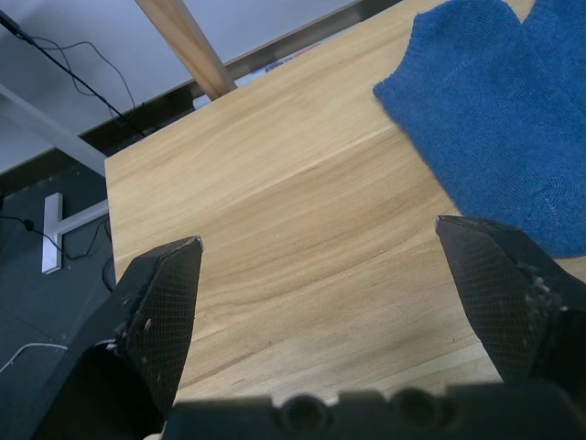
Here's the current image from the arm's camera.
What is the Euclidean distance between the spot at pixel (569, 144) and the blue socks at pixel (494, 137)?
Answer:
0.039 meters
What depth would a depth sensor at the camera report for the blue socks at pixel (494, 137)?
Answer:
0.229 meters
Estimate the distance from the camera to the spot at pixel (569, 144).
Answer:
0.207 meters
